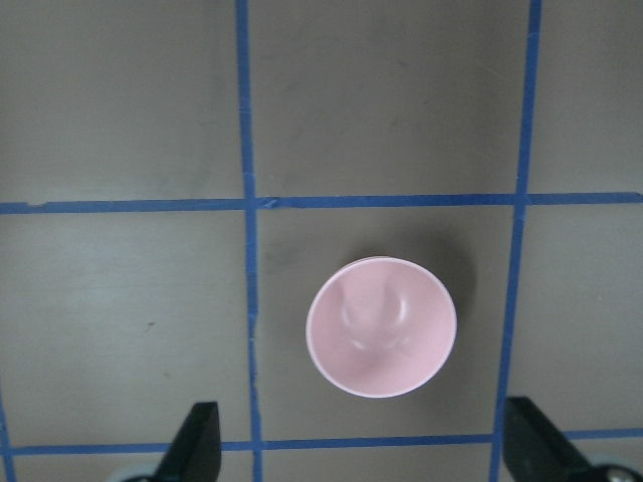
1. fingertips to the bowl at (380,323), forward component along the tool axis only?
Roughly 267 mm.
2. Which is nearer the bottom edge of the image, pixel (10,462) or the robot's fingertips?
Pixel (10,462) is nearer the bottom of the image than the robot's fingertips.
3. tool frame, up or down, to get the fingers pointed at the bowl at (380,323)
Shift down.
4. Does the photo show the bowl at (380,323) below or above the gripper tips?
In the photo, the bowl at (380,323) is above the gripper tips.
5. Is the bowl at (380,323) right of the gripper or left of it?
Right, as far as I can tell.
